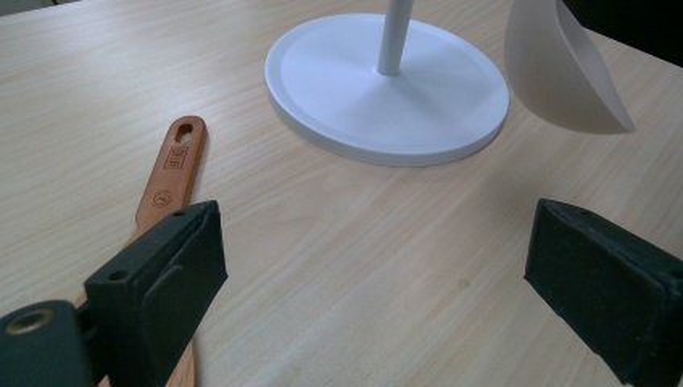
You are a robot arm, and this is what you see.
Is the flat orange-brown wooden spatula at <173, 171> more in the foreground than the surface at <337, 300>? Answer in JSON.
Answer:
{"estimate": false}
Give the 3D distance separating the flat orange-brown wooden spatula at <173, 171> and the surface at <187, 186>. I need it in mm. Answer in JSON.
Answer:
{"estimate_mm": 15}
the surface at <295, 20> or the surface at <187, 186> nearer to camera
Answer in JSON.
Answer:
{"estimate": "surface at <187, 186>"}
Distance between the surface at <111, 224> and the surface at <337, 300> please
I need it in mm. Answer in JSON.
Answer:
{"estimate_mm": 136}
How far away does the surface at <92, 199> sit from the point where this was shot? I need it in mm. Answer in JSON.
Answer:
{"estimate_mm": 209}
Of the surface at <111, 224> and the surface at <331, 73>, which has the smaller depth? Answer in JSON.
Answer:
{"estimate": "surface at <111, 224>"}
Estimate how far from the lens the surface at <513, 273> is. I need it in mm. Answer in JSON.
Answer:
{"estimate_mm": 200}
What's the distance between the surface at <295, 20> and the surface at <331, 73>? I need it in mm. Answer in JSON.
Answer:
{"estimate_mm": 121}
